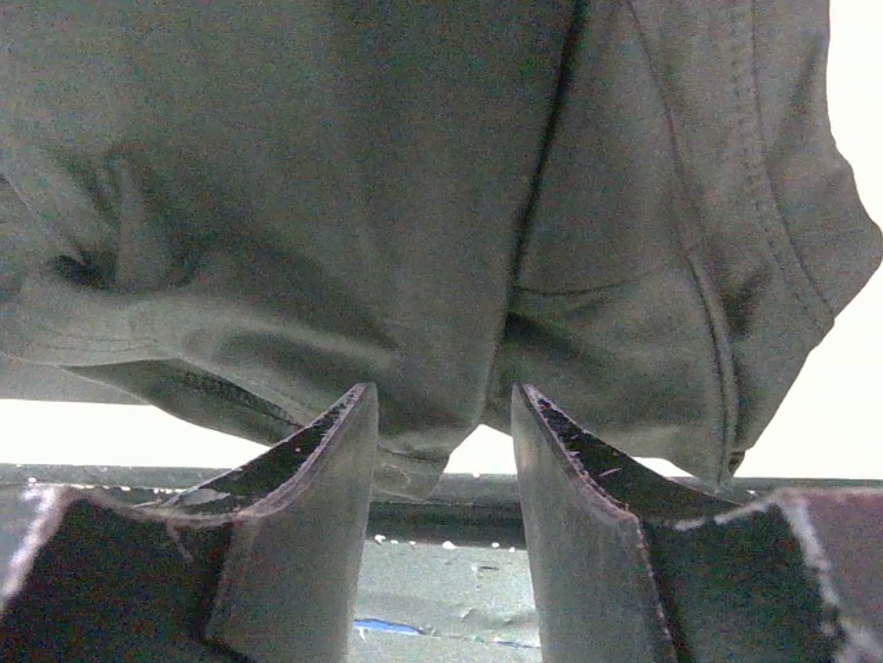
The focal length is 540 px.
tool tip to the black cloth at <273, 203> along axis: 4.7 cm
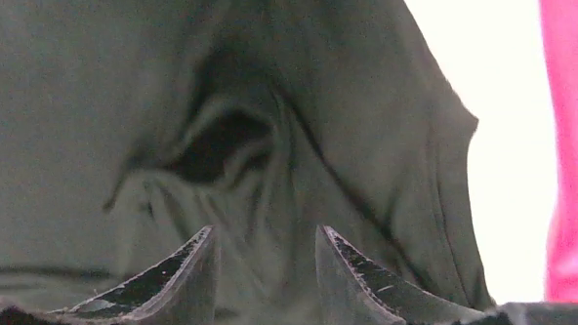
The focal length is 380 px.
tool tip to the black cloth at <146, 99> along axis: 11.9 cm
